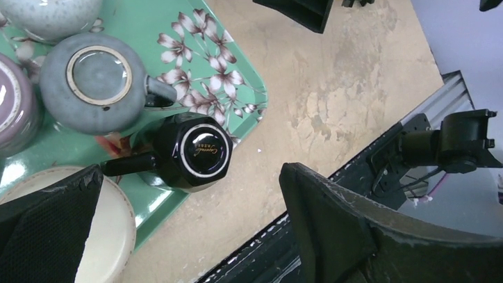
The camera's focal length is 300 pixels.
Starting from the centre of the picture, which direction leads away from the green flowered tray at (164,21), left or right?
right
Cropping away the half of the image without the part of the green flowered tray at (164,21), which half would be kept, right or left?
left
